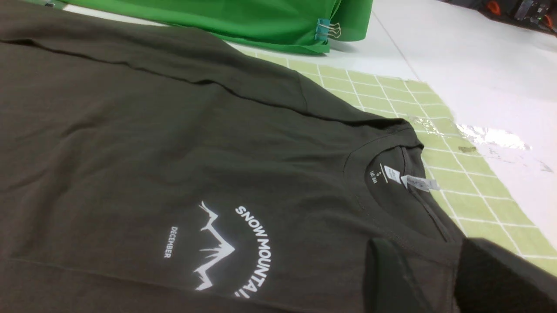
Prompt: Does the camera see the surface at [75, 262] at a greater distance than the surface at [479, 170]?
Response: No

Prompt: Give the depth of the surface at [325, 217] relative to the camera. Use mm.
Response: 333mm

Prompt: How far away from the viewer does the surface at [118, 241] sit? Use mm.
Response: 267mm

Prompt: nearer the camera? the surface at [393, 189] or the surface at [55, 205]
Response: The surface at [55, 205]

Prompt: Please report the distance between the lens and the surface at [182, 258]. Use mm.
Response: 268mm

